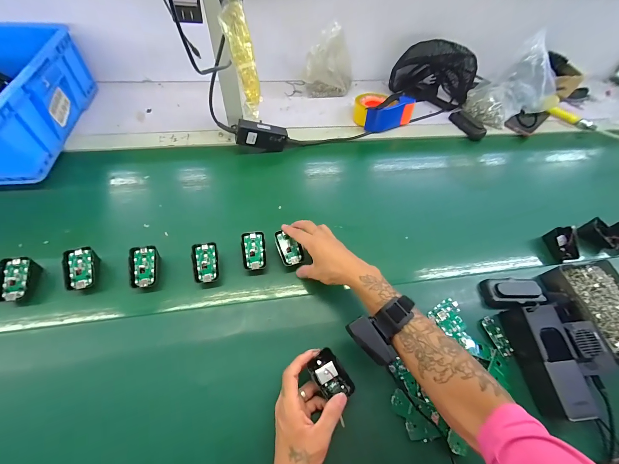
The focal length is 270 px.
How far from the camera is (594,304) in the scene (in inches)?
18.65

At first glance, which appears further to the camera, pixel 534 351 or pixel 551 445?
pixel 534 351

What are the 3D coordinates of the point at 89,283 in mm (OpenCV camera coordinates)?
(-364, 85, 446)

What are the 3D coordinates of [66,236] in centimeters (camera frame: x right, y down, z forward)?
(-46.5, 0.9, 51.7)

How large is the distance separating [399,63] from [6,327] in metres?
1.038

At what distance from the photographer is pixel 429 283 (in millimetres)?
510

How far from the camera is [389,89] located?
2.807 ft

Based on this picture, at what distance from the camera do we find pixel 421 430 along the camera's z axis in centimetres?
38.5

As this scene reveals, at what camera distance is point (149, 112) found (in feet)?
2.345

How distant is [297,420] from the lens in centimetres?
32.4

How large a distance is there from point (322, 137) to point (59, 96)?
0.619m

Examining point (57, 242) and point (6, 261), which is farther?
point (57, 242)

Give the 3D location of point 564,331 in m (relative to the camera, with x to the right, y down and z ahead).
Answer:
(0.406, 0.160, 0.430)

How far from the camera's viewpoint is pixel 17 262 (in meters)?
0.436

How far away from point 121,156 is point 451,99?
94.1 cm

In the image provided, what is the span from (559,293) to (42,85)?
42.97 inches

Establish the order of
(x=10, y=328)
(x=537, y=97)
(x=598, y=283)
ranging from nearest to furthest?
(x=10, y=328), (x=598, y=283), (x=537, y=97)

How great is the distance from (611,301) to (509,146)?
0.530 m

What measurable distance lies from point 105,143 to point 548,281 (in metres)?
0.989

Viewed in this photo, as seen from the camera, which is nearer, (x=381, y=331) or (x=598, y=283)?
(x=381, y=331)

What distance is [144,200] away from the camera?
0.564 meters

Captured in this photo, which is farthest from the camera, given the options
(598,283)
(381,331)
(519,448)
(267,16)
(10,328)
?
(267,16)

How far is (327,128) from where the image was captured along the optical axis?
74.5 cm
